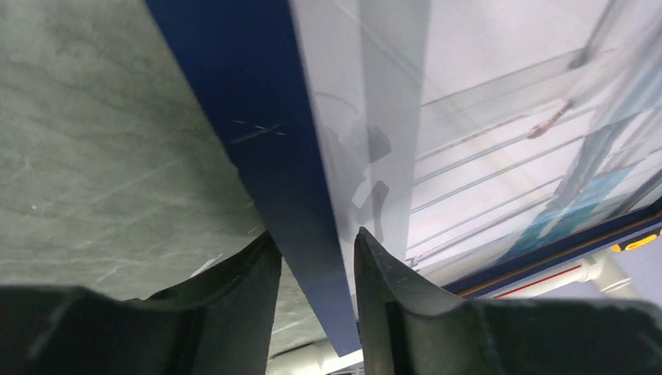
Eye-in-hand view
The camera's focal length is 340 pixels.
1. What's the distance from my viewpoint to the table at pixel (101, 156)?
92 millimetres
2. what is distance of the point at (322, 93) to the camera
98 millimetres
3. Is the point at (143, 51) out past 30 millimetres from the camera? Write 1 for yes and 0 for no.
1
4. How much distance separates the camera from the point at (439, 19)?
91 millimetres
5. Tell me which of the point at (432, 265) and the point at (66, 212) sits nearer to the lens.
the point at (66, 212)
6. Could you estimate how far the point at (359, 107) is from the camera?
107 millimetres
